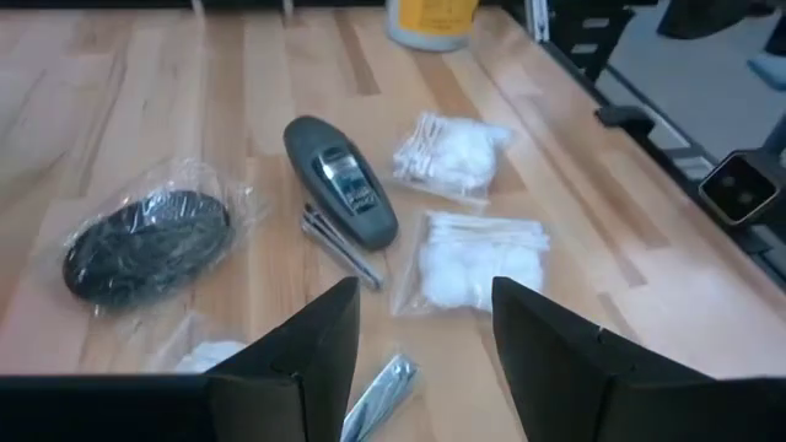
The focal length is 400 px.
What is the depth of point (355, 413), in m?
0.203
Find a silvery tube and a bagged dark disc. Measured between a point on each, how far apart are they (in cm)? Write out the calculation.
Silvery tube: pixel (375, 395), depth ≈ 21.0 cm
Bagged dark disc: pixel (149, 240), depth ≈ 25.3 cm
Gap across the image ≈ 16.8 cm
Depth gap = 25.3 − 21.0 = 4.3 cm
Straight-line distance = √(gap across the image² + depth gap²) = √(16.8² + 4.3²) = 17.3 cm
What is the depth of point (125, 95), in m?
0.365
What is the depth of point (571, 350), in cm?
6.8
